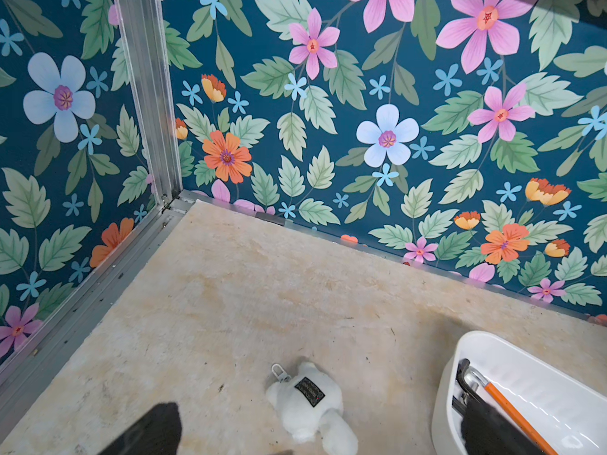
To line the gripper up with the small white plush toy located at (303, 397), it needs to move 2.6 centimetres to the left.
